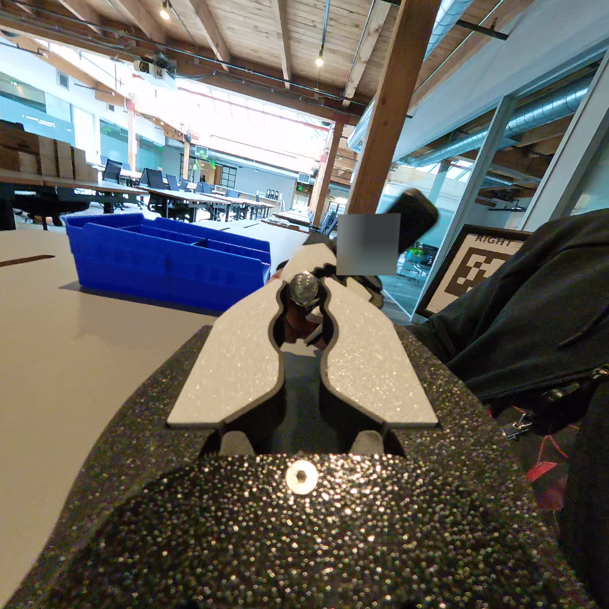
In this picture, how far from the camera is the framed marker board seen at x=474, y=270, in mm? Depth: 733 millimeters.
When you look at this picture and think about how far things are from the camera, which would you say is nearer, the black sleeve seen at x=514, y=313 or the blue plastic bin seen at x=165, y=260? Looks like the black sleeve.
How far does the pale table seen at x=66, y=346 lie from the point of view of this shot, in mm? It's roughly 269 millimeters from the lens.
